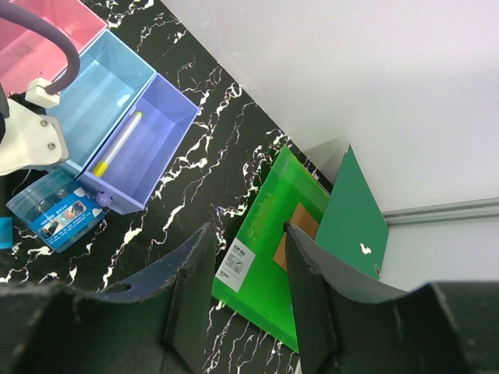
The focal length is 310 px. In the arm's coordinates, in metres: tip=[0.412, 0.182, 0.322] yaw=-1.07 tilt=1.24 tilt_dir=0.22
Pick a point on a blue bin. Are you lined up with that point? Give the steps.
Blue bin: pixel (129, 181)
Where the gripper would land if it went straight down: (100, 257)
Error right in the image ≈ 0.022 m
Error up in the image ≈ 0.103 m
Image right, in the arm's axes = (cos(yaw), sin(yaw)) = (cos(-1.07), sin(-1.07)) = (0.480, -0.877)
Image up, in the arm's axes = (-sin(yaw), cos(yaw)) = (0.877, 0.480)
Move = error right * image right + error up * image up = 0.022 * (0.480, -0.877) + 0.103 * (0.877, 0.480) = (0.101, 0.030) m
Target = tip + move = (0.412, 0.182) + (0.101, 0.030) = (0.513, 0.212) m
Length of the move = sqrt(0.101^2 + 0.030^2) = 0.105 m
Lined up (within 0.02 m)? 0.105 >= 0.02, so no
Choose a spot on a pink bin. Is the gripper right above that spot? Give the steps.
Pink bin: pixel (30, 58)
Where the gripper would land if it went straight down: (100, 257)
Error right in the image ≈ -0.111 m
Error up in the image ≈ 0.234 m
Image right, in the arm's axes = (cos(yaw), sin(yaw)) = (cos(-1.07), sin(-1.07)) = (0.480, -0.877)
Image up, in the arm's axes = (-sin(yaw), cos(yaw)) = (0.877, 0.480)
Move = error right * image right + error up * image up = -0.111 * (0.480, -0.877) + 0.234 * (0.877, 0.480) = (0.152, 0.210) m
Target = tip + move = (0.412, 0.182) + (0.152, 0.210) = (0.564, 0.392) m
Length of the move = sqrt(0.152^2 + 0.210^2) = 0.259 m
Lined up (within 0.02 m)? 0.259 >= 0.02, so no
